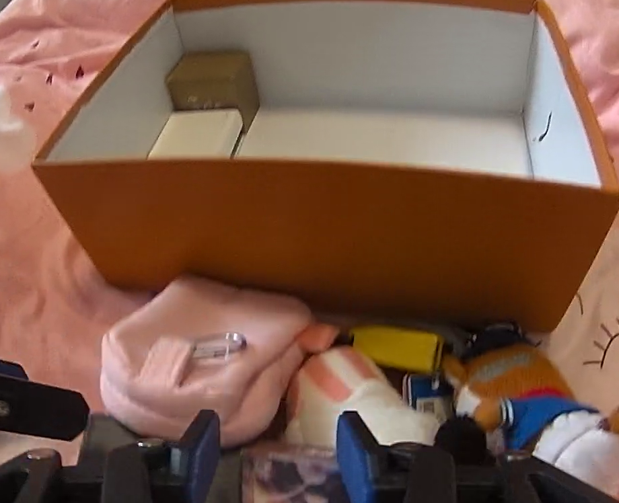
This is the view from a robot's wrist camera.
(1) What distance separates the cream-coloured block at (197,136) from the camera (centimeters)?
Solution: Roughly 37.9 centimeters from the viewpoint.
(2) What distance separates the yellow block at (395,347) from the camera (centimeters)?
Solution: Roughly 25.1 centimeters from the viewpoint.
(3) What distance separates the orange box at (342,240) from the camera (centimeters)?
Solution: Roughly 24.5 centimeters from the viewpoint.
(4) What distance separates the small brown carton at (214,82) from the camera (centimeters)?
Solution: Roughly 38.0 centimeters from the viewpoint.
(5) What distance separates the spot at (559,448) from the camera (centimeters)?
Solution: Roughly 17.0 centimeters from the viewpoint.
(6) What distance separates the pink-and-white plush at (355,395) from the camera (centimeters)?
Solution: Roughly 21.8 centimeters from the viewpoint.
